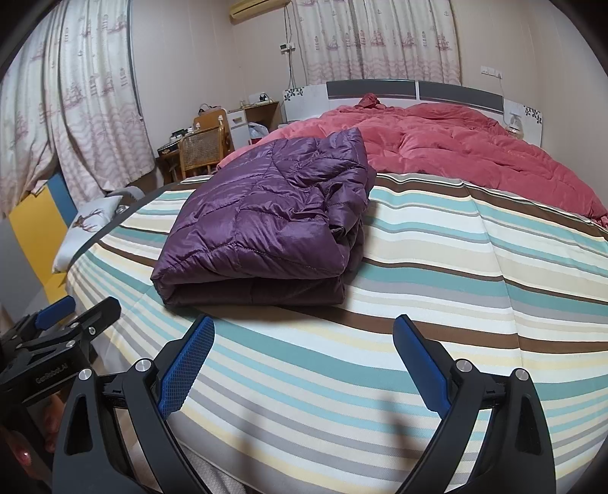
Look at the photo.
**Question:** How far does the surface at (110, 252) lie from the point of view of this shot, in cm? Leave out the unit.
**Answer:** 41.1

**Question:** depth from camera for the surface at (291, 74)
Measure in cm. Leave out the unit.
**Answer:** 206.5

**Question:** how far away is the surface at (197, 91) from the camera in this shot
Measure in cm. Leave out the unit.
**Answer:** 178.2

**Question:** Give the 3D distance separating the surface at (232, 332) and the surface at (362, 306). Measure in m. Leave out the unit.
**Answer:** 0.127

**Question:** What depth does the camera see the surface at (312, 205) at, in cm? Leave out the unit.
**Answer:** 20.9

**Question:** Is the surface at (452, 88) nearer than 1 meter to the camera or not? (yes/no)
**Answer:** No

